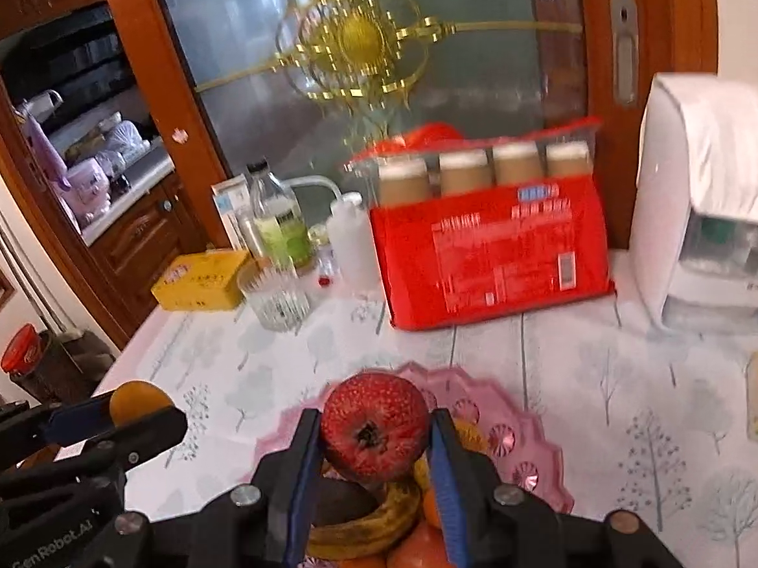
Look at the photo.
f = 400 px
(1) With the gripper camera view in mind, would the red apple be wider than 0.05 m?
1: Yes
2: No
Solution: 2: No
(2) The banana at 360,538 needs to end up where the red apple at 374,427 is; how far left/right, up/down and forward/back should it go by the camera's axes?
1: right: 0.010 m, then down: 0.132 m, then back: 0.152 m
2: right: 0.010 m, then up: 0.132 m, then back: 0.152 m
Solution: 2: right: 0.010 m, then up: 0.132 m, then back: 0.152 m
